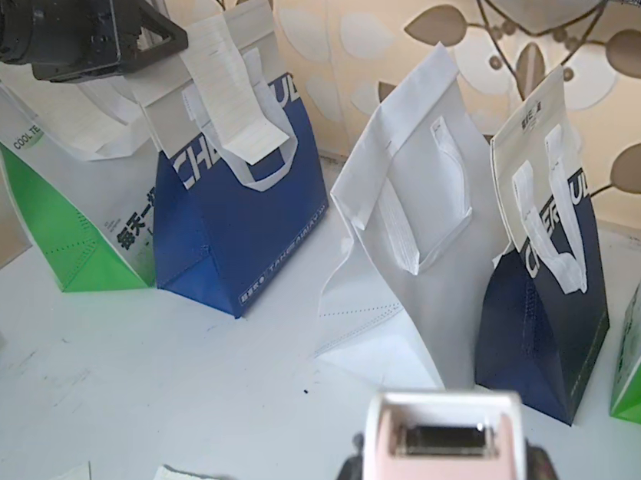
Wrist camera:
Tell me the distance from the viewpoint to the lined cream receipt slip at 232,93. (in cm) 57.1
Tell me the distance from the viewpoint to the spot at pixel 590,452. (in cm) 43.7
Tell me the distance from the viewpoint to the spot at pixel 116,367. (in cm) 61.6
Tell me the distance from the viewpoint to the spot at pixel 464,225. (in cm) 47.4
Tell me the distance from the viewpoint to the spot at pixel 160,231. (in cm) 61.9
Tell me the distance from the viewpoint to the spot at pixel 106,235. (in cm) 62.2
